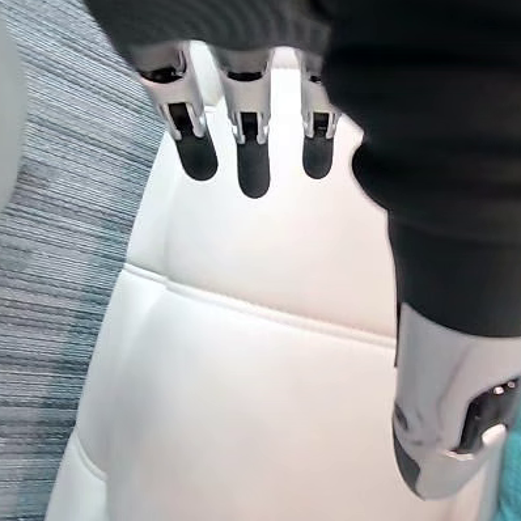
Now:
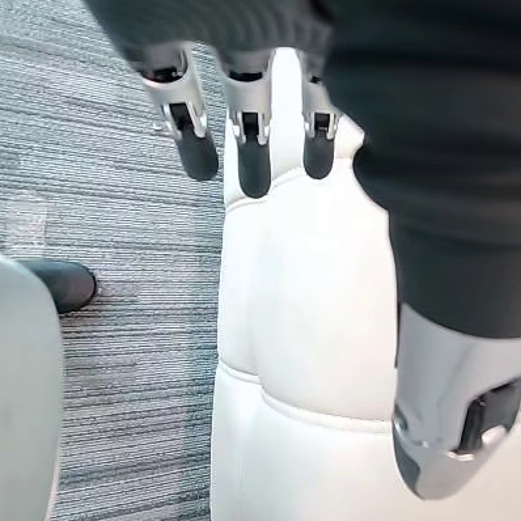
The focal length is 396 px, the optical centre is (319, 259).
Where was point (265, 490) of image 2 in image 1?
[140, 365]
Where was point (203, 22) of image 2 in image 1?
on the gripper
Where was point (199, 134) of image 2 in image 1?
on the gripper
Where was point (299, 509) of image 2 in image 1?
[170, 377]
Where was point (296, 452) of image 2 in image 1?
[182, 324]
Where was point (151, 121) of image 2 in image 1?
hidden
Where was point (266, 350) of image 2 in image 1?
[176, 232]
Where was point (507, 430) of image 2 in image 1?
on the gripper
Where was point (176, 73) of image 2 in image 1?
on the gripper
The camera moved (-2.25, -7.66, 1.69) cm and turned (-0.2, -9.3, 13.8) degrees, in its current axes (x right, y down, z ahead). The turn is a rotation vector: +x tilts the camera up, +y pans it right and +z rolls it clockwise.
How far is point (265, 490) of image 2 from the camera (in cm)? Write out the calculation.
Match in image 1: (140, 365)
Lens distortion: small
Corrected for the turn = (140, 365) rotated by (0.2, 9.3, -13.8) degrees = (240, 388)
Parallax in y = 388 - 490 = -102 px
Pixels from centre = 388 - 259 = 129 px
Depth = (focal length × move down - pixels from centre × move ahead) / parallax = (396 × (-7.66) - 129 × 1.69) / (-102) = (-3033.36 - 218.01) / (-102) = -3251.37 / (-102) = 31.9 cm
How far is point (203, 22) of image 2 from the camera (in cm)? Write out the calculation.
Match in image 1: it moves with the camera, so can't triangulate
Estimated depth ≈ 6.4 cm
